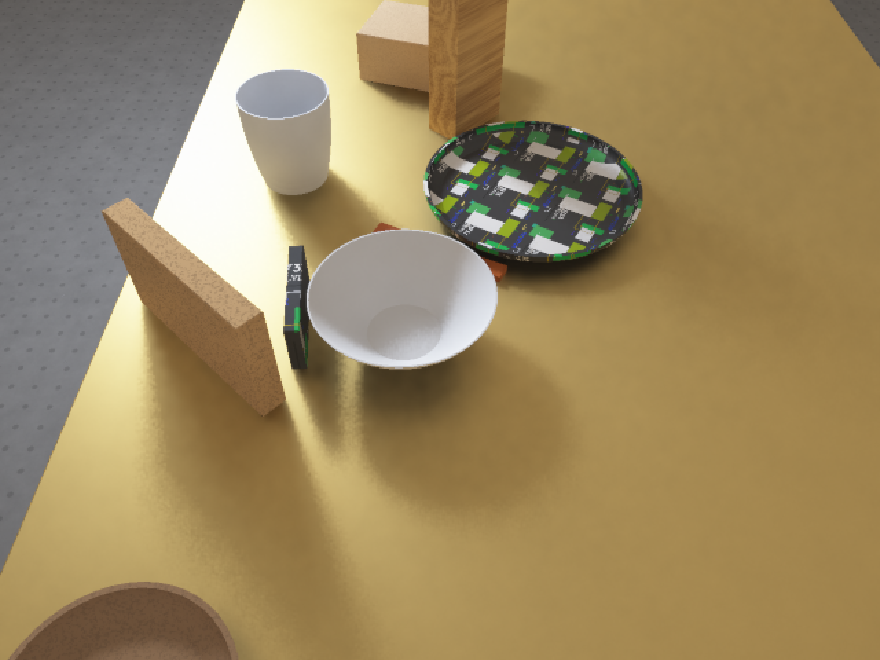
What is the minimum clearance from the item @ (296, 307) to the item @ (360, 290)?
0.006 meters
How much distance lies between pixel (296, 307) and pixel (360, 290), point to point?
0.065 meters
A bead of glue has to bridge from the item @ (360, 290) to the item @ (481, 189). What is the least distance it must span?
0.043 meters
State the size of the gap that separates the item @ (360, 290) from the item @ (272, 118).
0.122 meters
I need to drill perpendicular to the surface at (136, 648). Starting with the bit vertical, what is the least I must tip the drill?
0 deg
